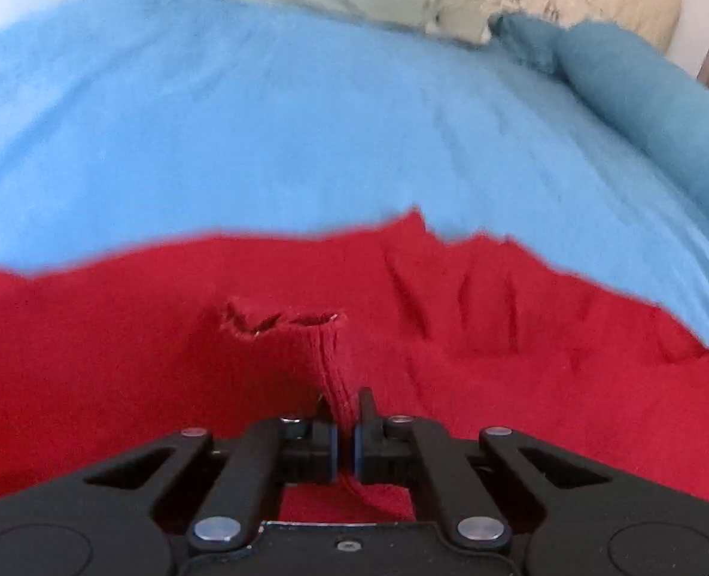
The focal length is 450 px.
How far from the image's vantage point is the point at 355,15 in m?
0.872

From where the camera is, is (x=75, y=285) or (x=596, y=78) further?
(x=596, y=78)

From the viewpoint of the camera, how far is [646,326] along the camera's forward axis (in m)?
0.279

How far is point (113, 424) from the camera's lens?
0.483ft

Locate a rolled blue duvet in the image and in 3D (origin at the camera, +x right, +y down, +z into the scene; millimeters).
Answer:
[683,135], at (537, -252, 554)

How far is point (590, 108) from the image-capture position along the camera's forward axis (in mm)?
809

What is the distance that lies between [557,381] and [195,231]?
0.707 feet

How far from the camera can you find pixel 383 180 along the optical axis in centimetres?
33.9

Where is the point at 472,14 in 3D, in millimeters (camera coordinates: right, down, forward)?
(297, -688, 944)

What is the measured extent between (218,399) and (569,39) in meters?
1.154

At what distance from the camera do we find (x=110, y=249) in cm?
21.6

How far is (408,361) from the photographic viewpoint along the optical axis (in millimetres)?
199

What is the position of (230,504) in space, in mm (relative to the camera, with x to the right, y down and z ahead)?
(-20, 36, 66)

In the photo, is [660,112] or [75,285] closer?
[75,285]

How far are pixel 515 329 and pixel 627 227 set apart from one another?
0.894 ft

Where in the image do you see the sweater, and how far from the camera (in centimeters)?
(563, 393), 21.1 centimeters

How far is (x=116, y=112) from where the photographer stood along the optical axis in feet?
1.075

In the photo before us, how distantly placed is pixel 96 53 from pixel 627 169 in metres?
0.736

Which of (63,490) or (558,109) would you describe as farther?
(558,109)
